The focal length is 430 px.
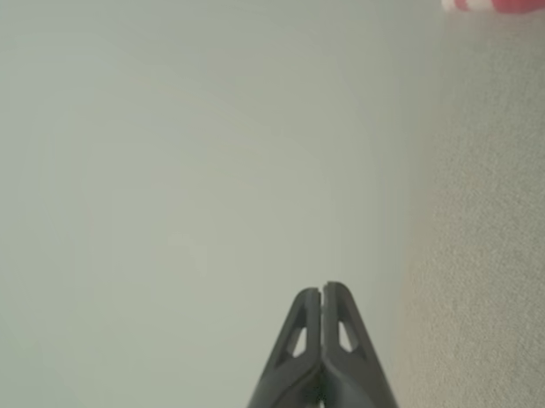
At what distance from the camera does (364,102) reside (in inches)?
29.09

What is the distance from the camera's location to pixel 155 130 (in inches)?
30.51

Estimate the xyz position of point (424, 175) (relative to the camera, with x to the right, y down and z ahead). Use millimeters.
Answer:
(139, -26, 390)

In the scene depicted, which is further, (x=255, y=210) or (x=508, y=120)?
(x=255, y=210)

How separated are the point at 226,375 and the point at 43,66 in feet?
2.316

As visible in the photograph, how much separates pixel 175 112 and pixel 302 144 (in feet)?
0.709

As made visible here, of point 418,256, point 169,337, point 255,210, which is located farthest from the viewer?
point 169,337

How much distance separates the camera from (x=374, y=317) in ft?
2.973

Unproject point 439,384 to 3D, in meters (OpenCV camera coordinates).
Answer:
(0.135, 0.147, 0.325)

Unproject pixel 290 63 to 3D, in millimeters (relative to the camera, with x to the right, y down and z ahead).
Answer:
(29, -221, 722)

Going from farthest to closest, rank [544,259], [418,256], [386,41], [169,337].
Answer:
1. [169,337]
2. [386,41]
3. [418,256]
4. [544,259]

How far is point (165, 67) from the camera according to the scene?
736 millimetres

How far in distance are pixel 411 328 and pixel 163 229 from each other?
55.7 centimetres

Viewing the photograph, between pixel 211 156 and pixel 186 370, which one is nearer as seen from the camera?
pixel 211 156

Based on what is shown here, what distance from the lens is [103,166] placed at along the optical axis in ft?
2.628

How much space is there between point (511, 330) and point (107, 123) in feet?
2.345

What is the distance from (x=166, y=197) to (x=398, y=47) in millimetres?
472

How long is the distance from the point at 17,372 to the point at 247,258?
1.994ft

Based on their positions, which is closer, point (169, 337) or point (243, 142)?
point (243, 142)

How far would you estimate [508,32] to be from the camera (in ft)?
0.783

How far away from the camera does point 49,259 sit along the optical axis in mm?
876

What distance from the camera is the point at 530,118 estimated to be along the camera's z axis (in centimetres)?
21.2

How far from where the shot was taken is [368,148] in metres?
0.768
